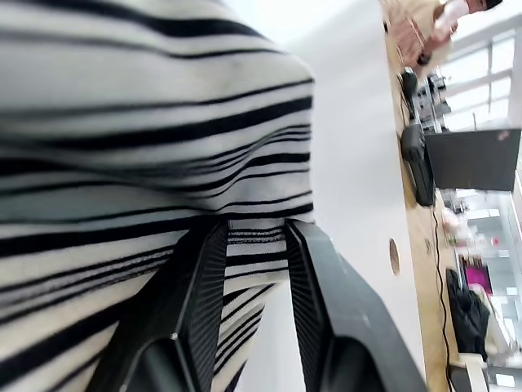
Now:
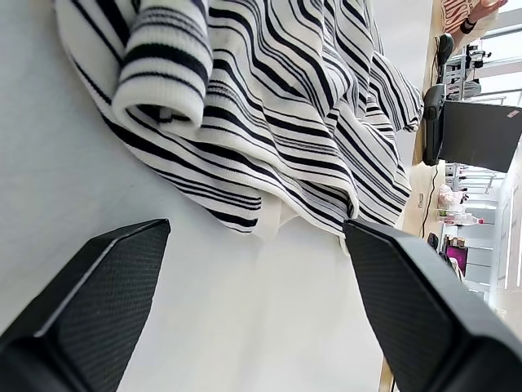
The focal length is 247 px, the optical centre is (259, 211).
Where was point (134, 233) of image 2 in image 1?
on the gripper
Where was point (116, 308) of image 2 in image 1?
on the gripper
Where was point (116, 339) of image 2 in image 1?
on the gripper
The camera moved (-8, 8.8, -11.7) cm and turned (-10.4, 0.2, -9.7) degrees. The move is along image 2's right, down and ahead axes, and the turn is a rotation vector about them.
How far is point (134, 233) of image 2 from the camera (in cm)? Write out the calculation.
Same point in image 1: it moves with the camera, so can't triangulate
Estimated depth: about 7.5 cm
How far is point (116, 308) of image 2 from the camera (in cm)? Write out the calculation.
Same point in image 1: it moves with the camera, so can't triangulate
Estimated depth: about 6.8 cm
